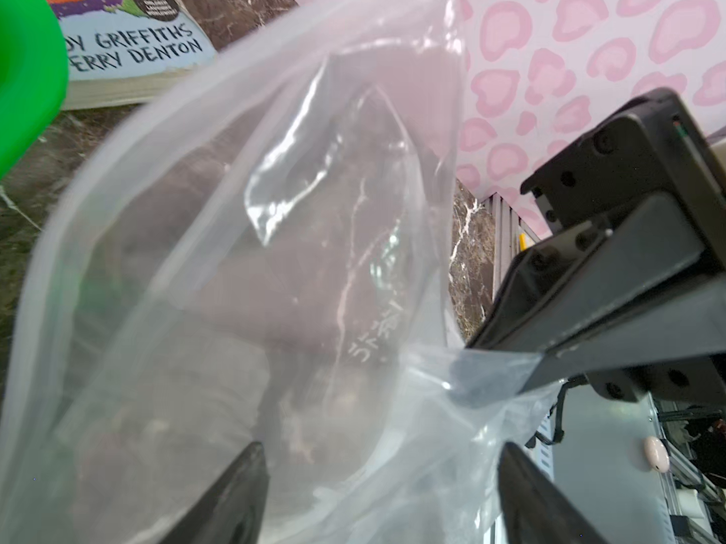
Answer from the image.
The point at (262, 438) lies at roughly 9 inches from the camera.
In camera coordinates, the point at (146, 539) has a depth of 7 inches.
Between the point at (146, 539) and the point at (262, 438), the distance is 3 inches.
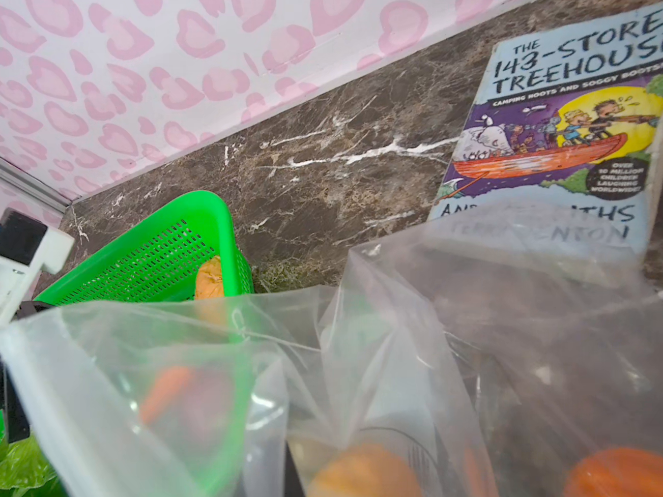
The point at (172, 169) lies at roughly 22 inches from the camera.
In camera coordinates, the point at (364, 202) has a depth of 15 inches.
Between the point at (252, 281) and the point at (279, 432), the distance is 9 inches.
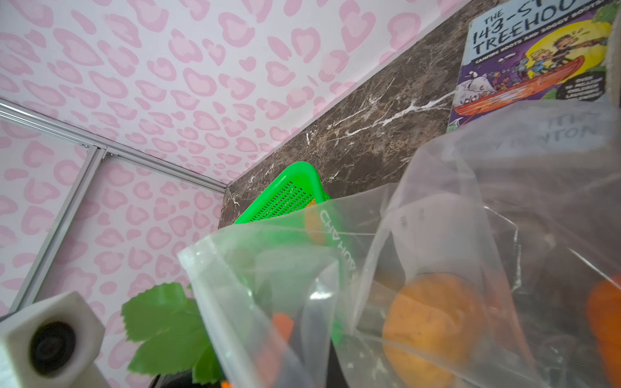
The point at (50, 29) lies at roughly 17 inches from the camera.
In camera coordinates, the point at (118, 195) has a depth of 27 inches.
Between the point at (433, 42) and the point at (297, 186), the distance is 13 inches.
